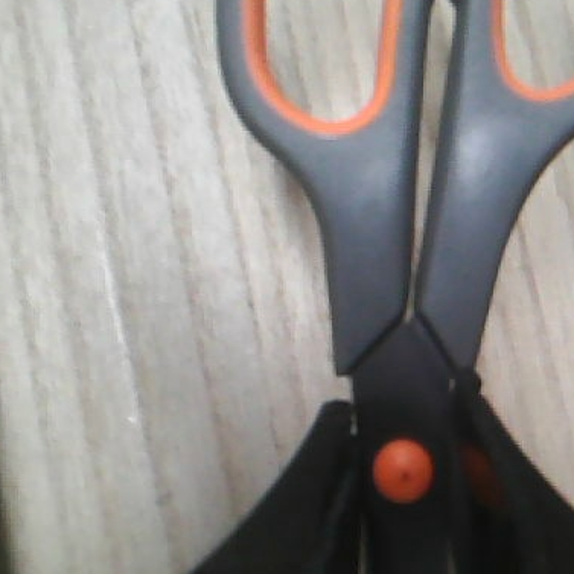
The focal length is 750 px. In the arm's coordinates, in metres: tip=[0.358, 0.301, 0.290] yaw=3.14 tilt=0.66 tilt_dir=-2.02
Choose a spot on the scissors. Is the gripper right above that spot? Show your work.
Scissors: pixel (414, 466)
Spot straight below the gripper: (413, 457)
Error right in the image ≈ -0.002 m
Error up in the image ≈ -0.001 m
Image right, in the arm's axes = (cos(yaw), sin(yaw)) = (cos(3.14), sin(3.14)) = (-1.000, 0.002)
Image up, in the arm's axes = (-sin(yaw), cos(yaw)) = (-0.002, -1.000)
Move = error right × image right + error up × image up = -0.002 × (-1.000, 0.002) + (-0.001) × (-0.002, -1.000) = (0.002, 0.001) m
Target = tip + move = (0.358, 0.301) + (0.002, 0.001) = (0.360, 0.302) m
Length of the move = √(0.002² + 0.001²) = 0.002 m
Lined up (within 0.02 m)? 0.002 < 0.02, so yes
